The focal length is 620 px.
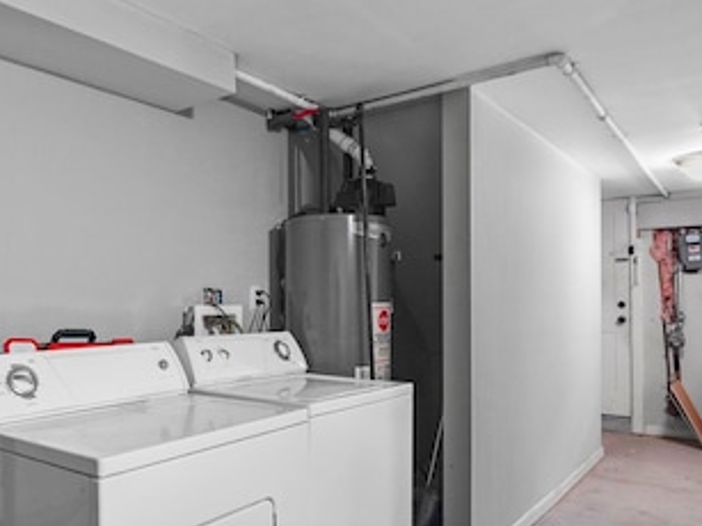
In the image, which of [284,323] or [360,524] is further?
[284,323]

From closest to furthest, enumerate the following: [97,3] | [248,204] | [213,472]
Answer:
[213,472] → [97,3] → [248,204]

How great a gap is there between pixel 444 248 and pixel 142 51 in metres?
1.64

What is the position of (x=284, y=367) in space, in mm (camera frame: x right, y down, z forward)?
(-305, 460, 2680)

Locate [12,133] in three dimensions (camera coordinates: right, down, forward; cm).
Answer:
(-118, -45, 203)

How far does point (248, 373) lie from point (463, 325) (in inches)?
42.4

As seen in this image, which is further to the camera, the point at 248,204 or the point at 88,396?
the point at 248,204

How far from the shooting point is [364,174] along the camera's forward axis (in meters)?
3.09

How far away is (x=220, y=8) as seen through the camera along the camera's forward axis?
2123 millimetres

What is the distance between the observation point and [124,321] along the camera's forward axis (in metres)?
2.39

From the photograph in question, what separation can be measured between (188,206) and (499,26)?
1439mm

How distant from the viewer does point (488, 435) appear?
3082 millimetres

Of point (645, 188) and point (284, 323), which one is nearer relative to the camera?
point (284, 323)

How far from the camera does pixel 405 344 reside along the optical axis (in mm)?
3432

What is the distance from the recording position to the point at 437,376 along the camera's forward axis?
3.33 metres

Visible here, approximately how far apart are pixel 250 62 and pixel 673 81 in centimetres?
196

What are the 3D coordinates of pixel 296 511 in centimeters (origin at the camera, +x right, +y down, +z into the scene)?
(-17, 75, 183)

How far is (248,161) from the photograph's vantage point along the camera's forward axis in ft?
10.3

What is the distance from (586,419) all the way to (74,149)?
4149 millimetres

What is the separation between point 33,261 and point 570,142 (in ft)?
11.1

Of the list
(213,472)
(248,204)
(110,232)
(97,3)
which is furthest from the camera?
(248,204)

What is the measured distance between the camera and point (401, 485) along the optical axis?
2442 mm

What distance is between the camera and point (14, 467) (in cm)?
141
